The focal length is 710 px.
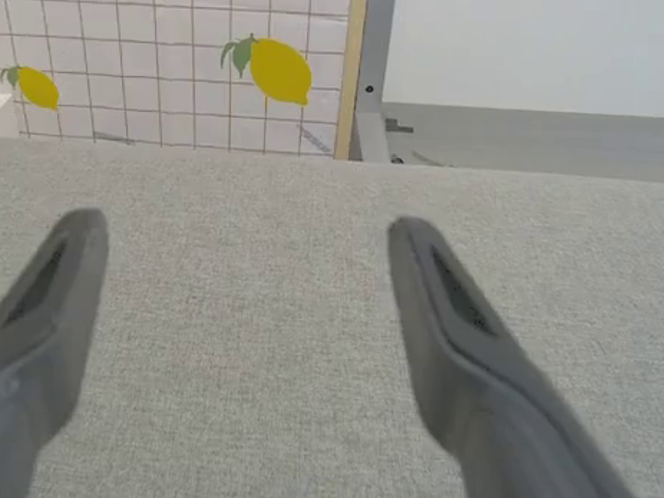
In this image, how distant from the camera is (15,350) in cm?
7.4

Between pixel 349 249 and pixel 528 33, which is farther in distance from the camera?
pixel 528 33

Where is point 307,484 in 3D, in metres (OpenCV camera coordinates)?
(-0.009, 0.076, 0.240)

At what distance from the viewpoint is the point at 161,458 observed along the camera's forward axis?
0.239m

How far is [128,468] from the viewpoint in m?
0.234

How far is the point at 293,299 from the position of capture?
31.0cm

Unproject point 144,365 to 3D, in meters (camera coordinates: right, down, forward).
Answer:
(-0.072, 0.045, 0.269)

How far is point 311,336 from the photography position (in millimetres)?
294

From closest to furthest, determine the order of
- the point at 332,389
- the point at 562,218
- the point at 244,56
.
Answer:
the point at 332,389 → the point at 562,218 → the point at 244,56

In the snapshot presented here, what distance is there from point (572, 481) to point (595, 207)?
0.370m

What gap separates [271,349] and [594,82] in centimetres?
95.6

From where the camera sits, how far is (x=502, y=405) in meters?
0.079

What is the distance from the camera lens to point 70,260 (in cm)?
8.8

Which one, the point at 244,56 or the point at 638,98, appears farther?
the point at 638,98

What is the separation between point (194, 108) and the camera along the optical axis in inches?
36.08

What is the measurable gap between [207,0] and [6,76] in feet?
0.993

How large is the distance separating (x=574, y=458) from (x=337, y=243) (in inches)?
11.00

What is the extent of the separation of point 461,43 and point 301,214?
766mm

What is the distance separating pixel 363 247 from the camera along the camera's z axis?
352 millimetres

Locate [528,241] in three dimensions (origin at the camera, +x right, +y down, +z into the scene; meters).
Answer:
(0.097, -0.005, 0.374)

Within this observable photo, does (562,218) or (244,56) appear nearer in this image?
(562,218)

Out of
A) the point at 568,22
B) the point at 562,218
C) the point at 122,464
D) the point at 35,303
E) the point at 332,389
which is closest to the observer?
the point at 35,303

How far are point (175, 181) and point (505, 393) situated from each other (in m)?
0.331
